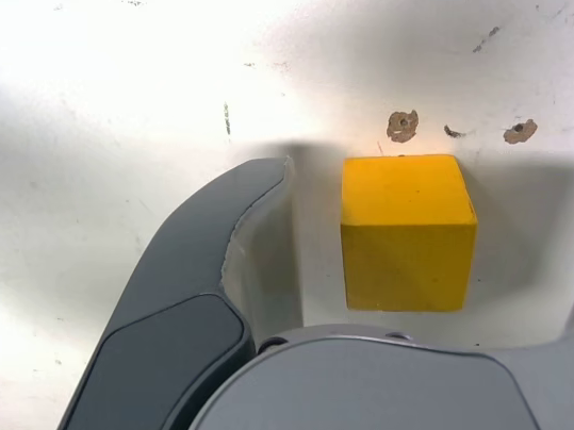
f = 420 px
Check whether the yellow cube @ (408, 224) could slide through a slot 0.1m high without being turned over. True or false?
True.
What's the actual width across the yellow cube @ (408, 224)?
0.038m.
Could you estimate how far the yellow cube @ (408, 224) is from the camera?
0.120m.
